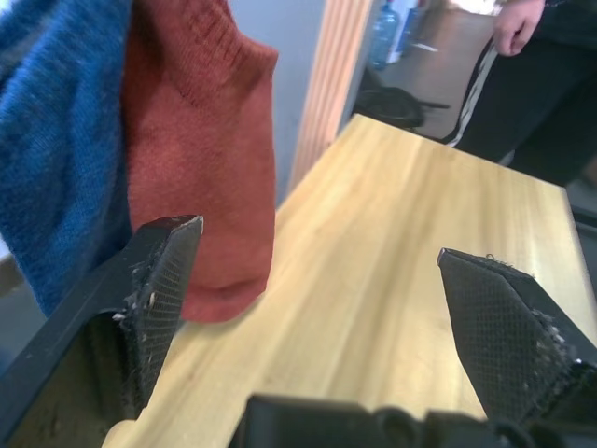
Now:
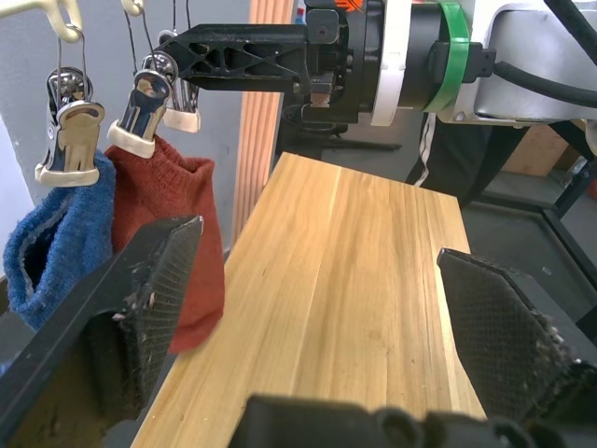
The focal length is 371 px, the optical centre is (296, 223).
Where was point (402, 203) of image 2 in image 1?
[493, 184]
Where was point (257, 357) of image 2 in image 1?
[296, 323]
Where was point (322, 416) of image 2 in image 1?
on the gripper
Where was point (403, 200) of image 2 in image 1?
[494, 181]
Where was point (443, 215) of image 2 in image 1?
[545, 204]
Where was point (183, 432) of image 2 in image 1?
[192, 392]
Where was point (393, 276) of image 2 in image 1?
hidden
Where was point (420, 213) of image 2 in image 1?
[515, 197]
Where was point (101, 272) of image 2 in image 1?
on the gripper
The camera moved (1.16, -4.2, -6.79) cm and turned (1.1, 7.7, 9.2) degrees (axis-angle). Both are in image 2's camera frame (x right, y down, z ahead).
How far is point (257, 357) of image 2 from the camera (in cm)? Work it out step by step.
In image 1: (296, 323)
Lens distortion: small
Corrected for the turn = (296, 323) rotated by (-1.1, -7.7, -9.2) degrees = (263, 334)
Shift in y = 334 − 357 = -23 px
Pixels from centre = 334 − 223 = 111 px
Depth = (focal length × move down − pixels from centre × move ahead) ÷ shift = (371 × (-4.2) − 111 × (-6.79)) ÷ (-23) = (-1558.2 − (-753.69)) ÷ (-23) = -804.51 ÷ (-23) = 35.0 cm
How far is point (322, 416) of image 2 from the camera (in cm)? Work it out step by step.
In image 1: it moves with the camera, so can't triangulate
Estimated depth ≈ 5.1 cm
